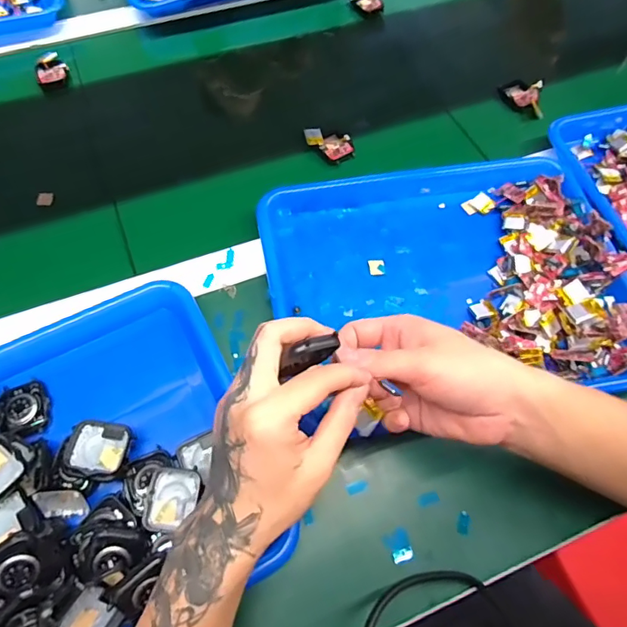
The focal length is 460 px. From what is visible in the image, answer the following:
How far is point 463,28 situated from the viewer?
686mm

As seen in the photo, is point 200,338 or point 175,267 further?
point 175,267

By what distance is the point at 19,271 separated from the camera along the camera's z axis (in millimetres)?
844

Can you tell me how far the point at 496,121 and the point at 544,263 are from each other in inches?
8.55

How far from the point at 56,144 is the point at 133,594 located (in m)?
0.550

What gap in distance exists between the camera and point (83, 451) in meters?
0.342

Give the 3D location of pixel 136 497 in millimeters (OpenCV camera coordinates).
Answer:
(-132, 135, 342)

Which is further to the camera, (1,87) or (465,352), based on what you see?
(1,87)

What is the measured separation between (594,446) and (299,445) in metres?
0.184

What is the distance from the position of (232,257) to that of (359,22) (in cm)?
43.7

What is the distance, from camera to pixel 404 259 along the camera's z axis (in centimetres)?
45.4

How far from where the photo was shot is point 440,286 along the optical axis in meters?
0.448

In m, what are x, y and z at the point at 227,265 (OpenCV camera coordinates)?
(-0.086, -0.049, 0.445)

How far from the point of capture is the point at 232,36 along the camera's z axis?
0.661 meters

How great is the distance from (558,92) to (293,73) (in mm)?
843

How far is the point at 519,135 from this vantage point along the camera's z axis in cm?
55.0

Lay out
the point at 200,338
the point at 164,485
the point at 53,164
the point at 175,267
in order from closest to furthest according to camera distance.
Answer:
the point at 164,485, the point at 200,338, the point at 175,267, the point at 53,164

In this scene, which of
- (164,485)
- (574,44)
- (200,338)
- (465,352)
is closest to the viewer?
(465,352)

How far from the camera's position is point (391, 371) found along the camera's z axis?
0.979ft

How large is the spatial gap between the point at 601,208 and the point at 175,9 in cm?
57.5

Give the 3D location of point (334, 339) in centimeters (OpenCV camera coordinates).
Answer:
(1.2, 1.5, 27.4)

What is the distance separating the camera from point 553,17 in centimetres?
106.7

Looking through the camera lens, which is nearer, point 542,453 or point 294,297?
point 542,453
